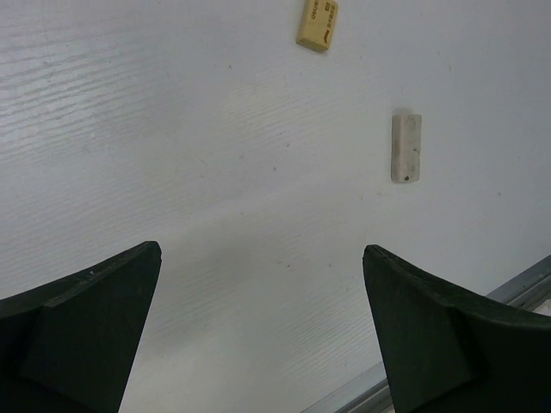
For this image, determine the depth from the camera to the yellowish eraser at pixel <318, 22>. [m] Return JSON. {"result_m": 0.229}
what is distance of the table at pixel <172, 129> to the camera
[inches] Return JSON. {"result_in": 8.5}
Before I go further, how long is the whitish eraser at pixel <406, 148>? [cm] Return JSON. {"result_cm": 5.5}
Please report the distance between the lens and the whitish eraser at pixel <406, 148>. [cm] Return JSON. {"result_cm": 26.6}
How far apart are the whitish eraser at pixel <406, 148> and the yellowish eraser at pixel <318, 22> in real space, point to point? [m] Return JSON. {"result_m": 0.116}
